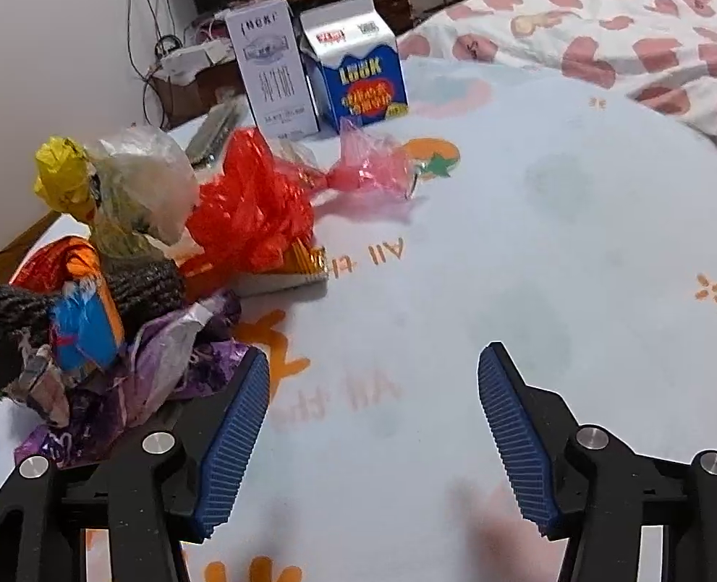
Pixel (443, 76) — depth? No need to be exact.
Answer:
The distance between the lens and pixel (443, 76) is 41cm.
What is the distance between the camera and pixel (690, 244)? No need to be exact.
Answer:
Pixel (690, 244) sits 19cm from the camera.
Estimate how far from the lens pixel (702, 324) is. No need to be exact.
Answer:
The distance from the camera to pixel (702, 324) is 16cm.
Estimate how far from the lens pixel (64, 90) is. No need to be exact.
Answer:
Seen from the camera, pixel (64, 90) lies at a depth of 151cm.
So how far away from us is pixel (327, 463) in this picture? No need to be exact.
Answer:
The distance between the camera and pixel (327, 463) comes out to 17cm.
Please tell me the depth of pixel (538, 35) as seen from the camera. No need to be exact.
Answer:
Measured from the camera, pixel (538, 35) is 72cm away.
